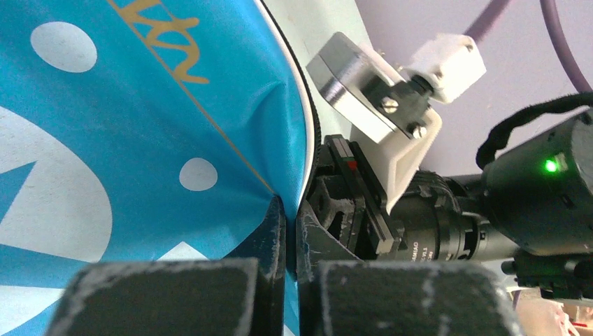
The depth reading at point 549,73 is 56.9 cm.
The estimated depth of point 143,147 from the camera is 19.0 cm.
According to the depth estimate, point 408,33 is 66.8 cm from the camera.
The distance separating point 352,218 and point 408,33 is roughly 65.5 cm.
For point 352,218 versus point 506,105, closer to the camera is point 352,218.
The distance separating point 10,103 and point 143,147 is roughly 7.6 cm.
